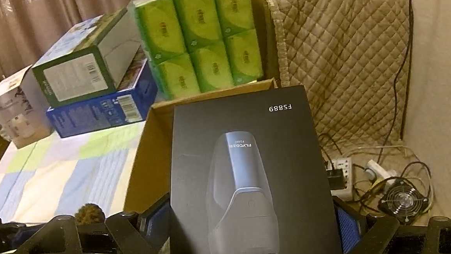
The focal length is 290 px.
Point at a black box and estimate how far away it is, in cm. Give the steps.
Location: (251, 201)
Endpoints: (171, 203), (327, 179)
Size in the image = sqrt((327 - 171)^2 + (203 - 179)^2) = 158 px
Actual size ≈ 7.0 cm
Distance = focal length * actual size / size in the image = 290 * 7.0 / 158 = 12.8 cm
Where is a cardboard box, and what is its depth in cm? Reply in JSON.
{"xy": [85, 65], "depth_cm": 55.0}
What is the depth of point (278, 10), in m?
0.651
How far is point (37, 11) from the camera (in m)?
1.286
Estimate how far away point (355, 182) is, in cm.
81.1
